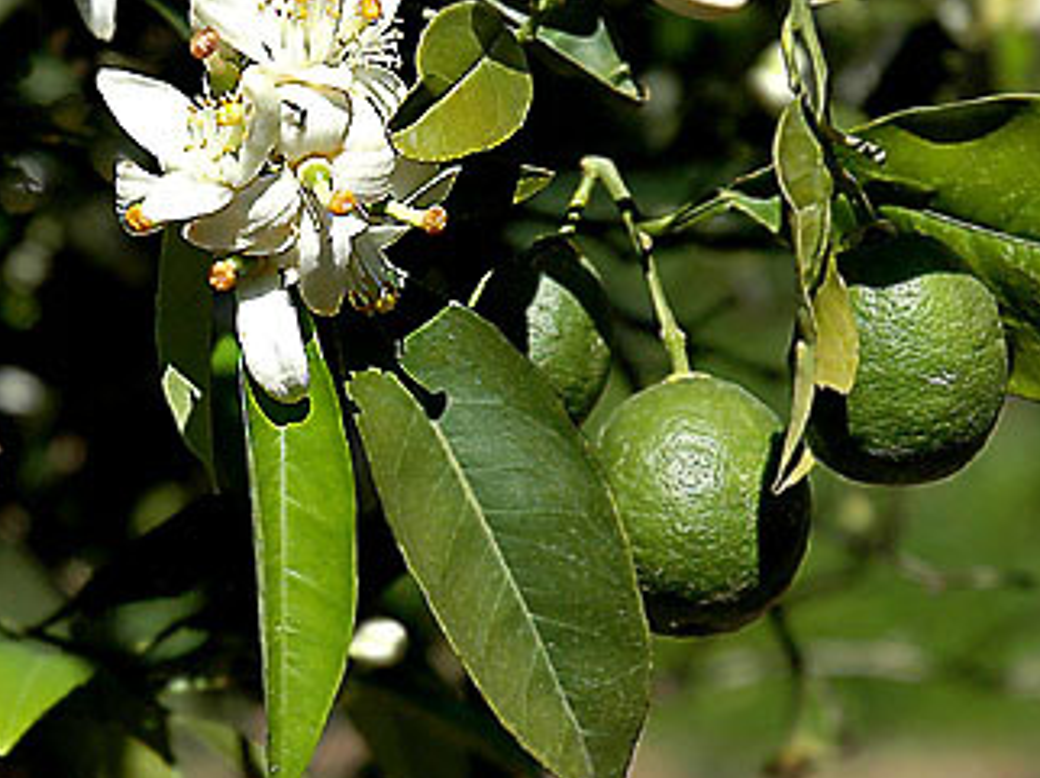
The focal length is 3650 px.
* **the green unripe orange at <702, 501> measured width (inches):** 1.8
